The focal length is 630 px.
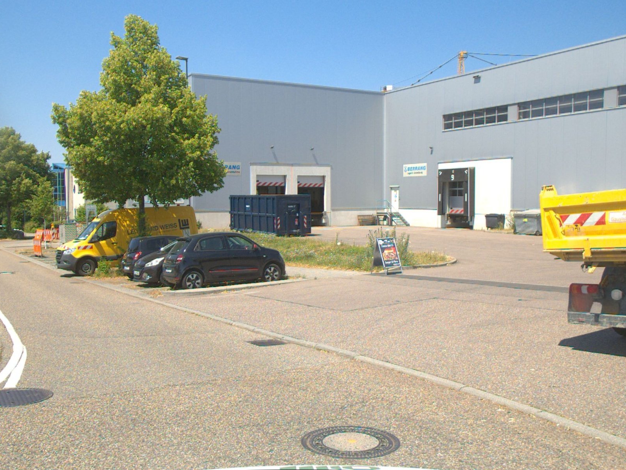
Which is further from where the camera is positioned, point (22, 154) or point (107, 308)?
point (22, 154)

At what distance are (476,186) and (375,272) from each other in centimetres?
3018

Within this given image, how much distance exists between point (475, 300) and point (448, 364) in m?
5.58

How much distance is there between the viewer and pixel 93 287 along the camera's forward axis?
67.1ft

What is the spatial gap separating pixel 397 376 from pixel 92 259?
21.0 m

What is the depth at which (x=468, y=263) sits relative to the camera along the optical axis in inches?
877

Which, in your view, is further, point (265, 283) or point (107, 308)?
point (265, 283)

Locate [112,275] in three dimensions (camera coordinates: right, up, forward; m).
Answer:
(-7.58, -1.48, 23.67)

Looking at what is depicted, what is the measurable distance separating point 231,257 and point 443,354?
35.9 ft

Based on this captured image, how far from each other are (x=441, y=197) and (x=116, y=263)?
3091 cm

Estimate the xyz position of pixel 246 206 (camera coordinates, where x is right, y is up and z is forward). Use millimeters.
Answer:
(-4374, 1762, 41660)

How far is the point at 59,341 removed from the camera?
382 inches

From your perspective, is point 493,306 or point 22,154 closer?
point 493,306

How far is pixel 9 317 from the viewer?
1274 centimetres

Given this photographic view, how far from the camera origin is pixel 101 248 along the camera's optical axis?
2541 cm

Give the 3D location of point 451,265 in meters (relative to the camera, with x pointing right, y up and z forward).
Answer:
(4.72, -0.98, 21.61)

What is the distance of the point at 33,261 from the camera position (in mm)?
35874

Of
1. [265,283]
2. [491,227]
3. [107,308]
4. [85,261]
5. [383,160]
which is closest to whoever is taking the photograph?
[107,308]

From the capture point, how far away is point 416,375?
7227mm

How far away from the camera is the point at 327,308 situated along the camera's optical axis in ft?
41.9

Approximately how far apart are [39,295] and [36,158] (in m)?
55.8

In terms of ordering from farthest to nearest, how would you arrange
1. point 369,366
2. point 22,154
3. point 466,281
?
point 22,154
point 466,281
point 369,366

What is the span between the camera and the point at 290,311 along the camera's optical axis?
12.6 m
